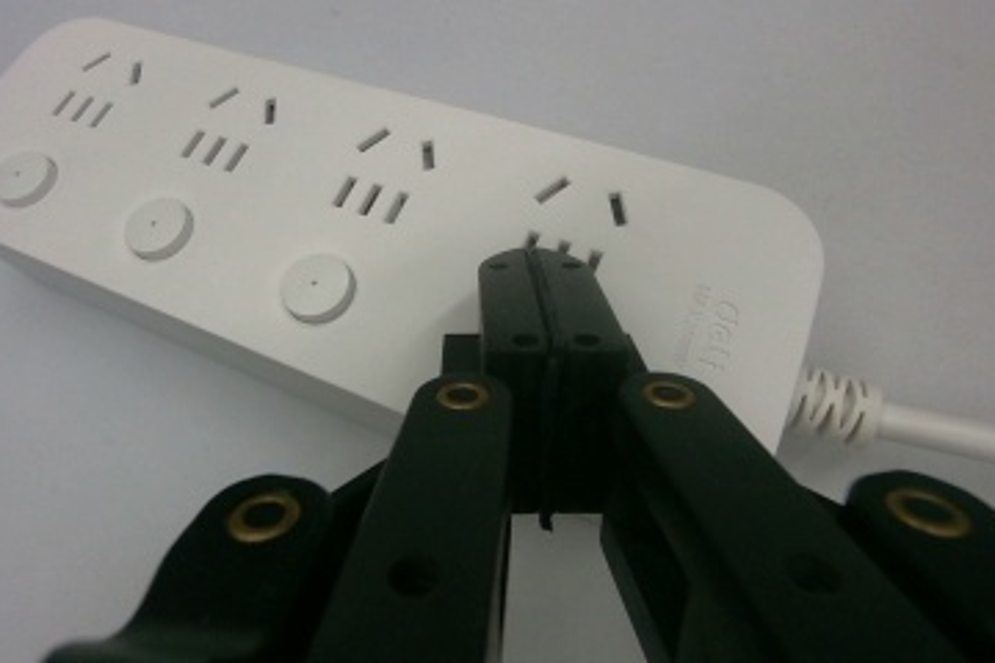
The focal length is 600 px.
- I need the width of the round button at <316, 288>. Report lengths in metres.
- 0.015 metres
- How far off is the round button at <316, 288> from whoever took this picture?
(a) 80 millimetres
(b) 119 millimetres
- (b) 119 millimetres
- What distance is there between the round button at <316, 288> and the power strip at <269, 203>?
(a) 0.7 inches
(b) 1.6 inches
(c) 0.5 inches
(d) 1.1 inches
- (d) 1.1 inches
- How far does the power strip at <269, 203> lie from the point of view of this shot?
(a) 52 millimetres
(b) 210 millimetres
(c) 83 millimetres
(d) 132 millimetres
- (d) 132 millimetres
